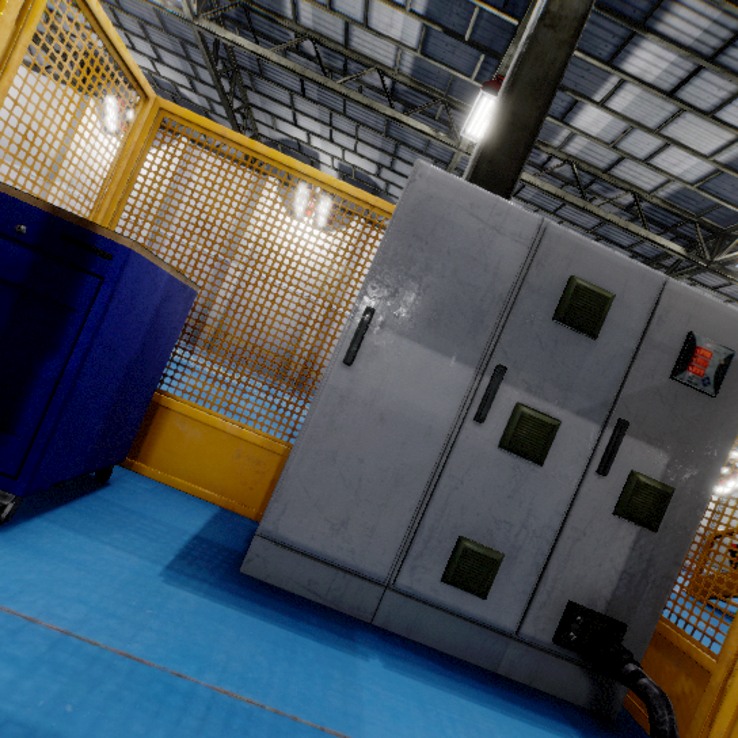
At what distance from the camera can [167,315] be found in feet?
7.28

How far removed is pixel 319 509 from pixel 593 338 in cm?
159

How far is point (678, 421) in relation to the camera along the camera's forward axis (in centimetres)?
221

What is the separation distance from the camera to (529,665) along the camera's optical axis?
213cm

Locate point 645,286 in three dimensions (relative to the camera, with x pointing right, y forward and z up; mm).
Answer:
(1381, 2218, 403)

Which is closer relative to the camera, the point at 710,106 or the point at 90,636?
the point at 90,636

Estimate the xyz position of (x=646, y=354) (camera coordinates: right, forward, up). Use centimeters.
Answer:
(139, 221, 6)

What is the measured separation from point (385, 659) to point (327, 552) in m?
0.52

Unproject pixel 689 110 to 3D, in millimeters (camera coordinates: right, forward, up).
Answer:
(6640, 9391, 5315)

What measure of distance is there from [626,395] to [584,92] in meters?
10.7

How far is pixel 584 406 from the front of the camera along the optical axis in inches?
85.6

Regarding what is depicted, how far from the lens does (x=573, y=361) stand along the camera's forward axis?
2178 mm

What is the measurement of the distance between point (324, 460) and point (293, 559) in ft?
1.68

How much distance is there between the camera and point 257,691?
1.36m

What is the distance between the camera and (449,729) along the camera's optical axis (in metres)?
1.57

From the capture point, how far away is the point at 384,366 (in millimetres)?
2108

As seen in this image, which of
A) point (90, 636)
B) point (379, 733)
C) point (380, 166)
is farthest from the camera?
point (380, 166)

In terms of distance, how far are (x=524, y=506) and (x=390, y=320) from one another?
3.73 ft

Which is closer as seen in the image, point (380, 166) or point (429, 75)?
point (429, 75)

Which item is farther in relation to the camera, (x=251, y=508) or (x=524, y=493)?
(x=251, y=508)

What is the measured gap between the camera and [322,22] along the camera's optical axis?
11.3 m

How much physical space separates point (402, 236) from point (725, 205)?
43.8 ft

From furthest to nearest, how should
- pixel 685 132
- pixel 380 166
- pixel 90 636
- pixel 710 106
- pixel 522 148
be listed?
pixel 380 166, pixel 685 132, pixel 710 106, pixel 522 148, pixel 90 636
